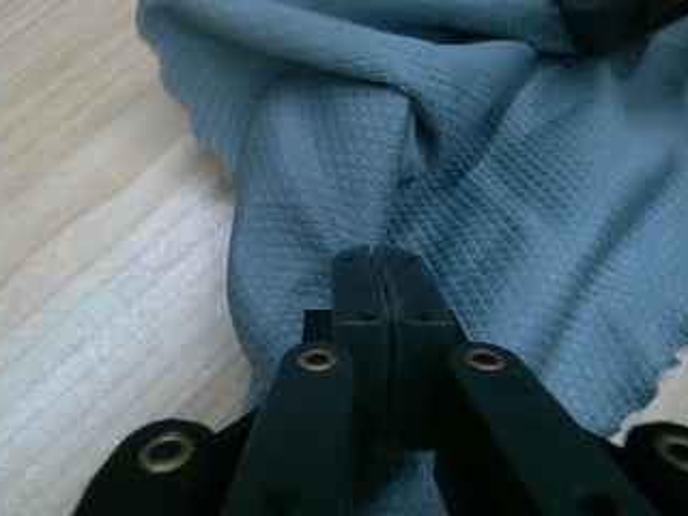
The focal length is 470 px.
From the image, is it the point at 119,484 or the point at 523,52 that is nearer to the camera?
the point at 119,484

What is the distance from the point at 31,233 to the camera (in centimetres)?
12.2

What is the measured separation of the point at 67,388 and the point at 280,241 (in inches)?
2.53

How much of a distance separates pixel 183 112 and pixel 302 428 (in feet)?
0.38

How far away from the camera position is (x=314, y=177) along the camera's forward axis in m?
0.10

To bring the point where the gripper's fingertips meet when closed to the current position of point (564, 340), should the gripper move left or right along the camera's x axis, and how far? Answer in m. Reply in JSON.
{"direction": "right", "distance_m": 0.046}

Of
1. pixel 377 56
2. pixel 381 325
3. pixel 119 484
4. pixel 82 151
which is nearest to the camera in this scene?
pixel 119 484

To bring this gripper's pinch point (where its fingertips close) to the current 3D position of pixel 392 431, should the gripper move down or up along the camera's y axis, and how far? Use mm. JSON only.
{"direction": "down", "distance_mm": 22}

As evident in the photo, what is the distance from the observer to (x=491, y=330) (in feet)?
0.34

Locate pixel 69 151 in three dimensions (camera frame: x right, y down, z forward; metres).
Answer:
(-0.080, -0.031, 0.132)

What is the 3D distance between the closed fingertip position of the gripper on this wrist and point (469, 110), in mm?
52

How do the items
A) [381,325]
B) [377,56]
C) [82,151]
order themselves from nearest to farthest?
[381,325], [377,56], [82,151]

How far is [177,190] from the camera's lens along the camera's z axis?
0.13 meters

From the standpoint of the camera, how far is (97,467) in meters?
0.10

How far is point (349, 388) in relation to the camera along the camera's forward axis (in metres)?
0.06

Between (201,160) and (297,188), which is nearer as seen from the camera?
(297,188)

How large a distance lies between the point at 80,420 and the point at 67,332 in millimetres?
22

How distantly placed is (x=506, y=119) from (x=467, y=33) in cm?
3.0

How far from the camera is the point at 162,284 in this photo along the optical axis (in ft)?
0.40

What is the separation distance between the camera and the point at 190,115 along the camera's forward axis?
0.12m

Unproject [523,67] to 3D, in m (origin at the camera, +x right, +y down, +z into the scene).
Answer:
(0.052, -0.056, 0.138)

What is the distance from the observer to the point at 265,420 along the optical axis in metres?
0.06

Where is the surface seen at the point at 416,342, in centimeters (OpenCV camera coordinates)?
(1.2, 1.4, 7.7)

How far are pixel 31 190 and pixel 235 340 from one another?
73 millimetres

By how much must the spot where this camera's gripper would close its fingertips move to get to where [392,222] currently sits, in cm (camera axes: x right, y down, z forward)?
(0.7, -1.6, 0.3)

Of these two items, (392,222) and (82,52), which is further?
(82,52)

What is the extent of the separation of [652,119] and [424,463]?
0.14 m
